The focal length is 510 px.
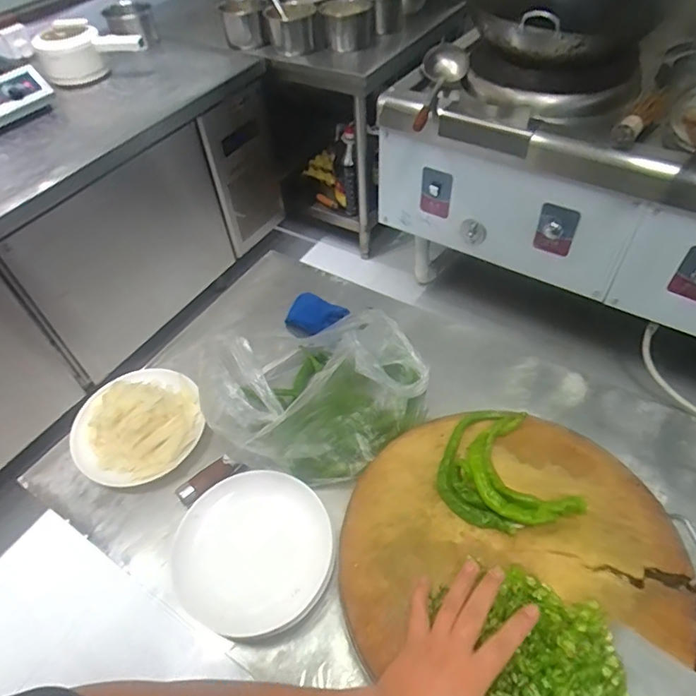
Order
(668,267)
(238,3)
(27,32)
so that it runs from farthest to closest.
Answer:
(27,32), (238,3), (668,267)

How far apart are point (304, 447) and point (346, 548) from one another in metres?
0.149

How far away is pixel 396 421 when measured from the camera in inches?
27.87

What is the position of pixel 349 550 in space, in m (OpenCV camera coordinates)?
(0.002, 0.226, 0.571)

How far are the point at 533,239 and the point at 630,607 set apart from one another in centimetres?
113.4

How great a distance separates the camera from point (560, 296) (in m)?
1.797

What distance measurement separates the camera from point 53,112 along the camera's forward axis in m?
1.862

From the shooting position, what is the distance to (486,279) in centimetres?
199.5

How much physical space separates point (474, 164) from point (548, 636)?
1.240 m

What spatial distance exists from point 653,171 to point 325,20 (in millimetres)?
1159

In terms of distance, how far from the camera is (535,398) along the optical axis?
773mm

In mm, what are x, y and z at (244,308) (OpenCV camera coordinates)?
(-198, -75, 980)

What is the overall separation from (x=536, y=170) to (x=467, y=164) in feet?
0.629

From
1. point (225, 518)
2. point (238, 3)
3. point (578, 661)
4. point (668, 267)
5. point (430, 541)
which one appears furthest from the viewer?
point (238, 3)

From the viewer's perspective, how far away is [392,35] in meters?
1.900

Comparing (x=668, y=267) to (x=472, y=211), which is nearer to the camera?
(x=668, y=267)

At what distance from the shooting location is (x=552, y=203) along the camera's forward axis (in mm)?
1372

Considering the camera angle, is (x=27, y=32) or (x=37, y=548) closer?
(x=37, y=548)

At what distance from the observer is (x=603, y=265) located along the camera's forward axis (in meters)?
1.387

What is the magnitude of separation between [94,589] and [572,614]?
4.929 feet

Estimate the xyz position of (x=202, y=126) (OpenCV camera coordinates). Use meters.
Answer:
(-0.495, -0.758, 1.744)

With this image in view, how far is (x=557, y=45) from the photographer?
1.302 meters

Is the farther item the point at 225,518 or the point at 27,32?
the point at 27,32
